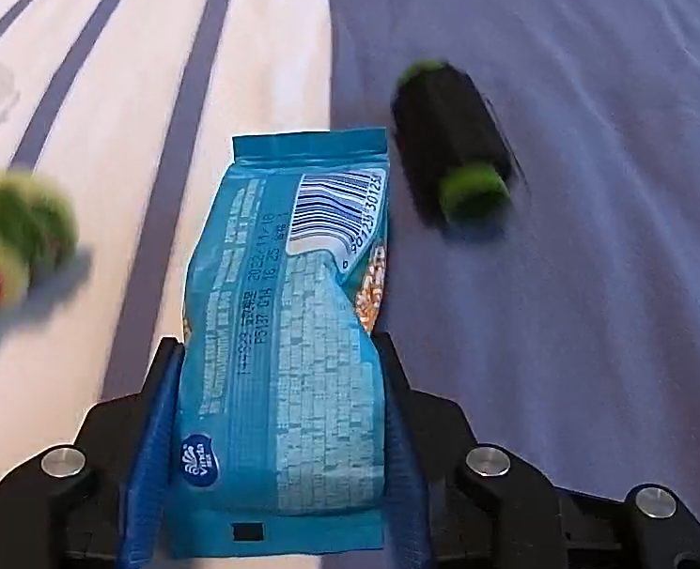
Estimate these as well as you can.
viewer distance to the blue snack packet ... 10.9 cm
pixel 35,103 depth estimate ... 17.7 cm
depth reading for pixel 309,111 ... 17.8 cm
